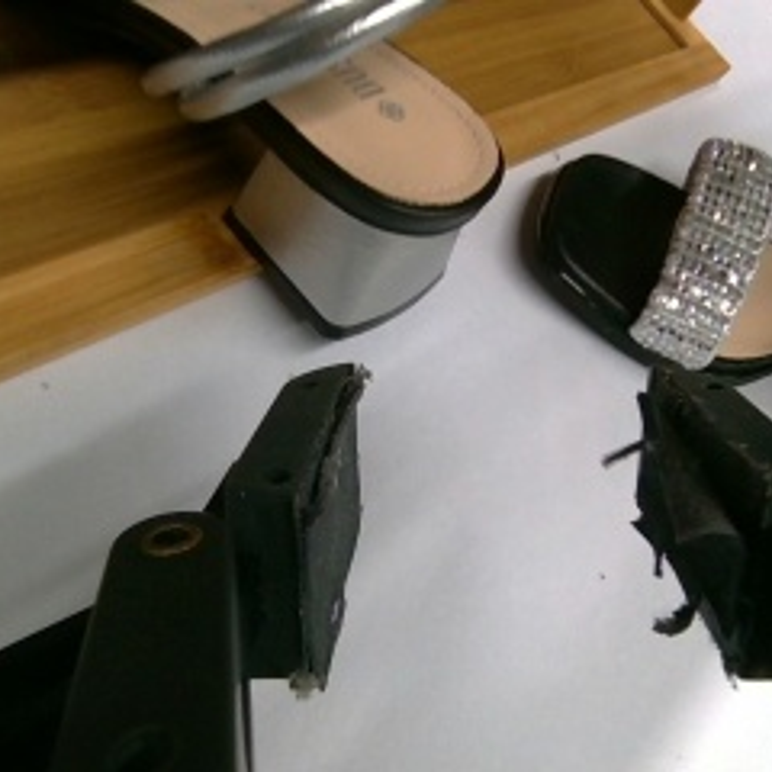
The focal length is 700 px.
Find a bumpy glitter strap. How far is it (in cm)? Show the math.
Position in the image: (725, 217)
Endpoints: (674, 241), (753, 269)
Size in pixels = √((753 − 674)² + (269 − 241)²) = 84 px
Actual size ≈ 2.8 cm
Distance = focal length × actual size ÷ size in pixels = 700 × 2.8 ÷ 84 = 23.3 cm
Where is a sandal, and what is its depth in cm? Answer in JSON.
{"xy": [381, 168], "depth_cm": 15.9}
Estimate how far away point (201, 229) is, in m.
0.192
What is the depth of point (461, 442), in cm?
21.1
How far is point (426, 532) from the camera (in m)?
0.193
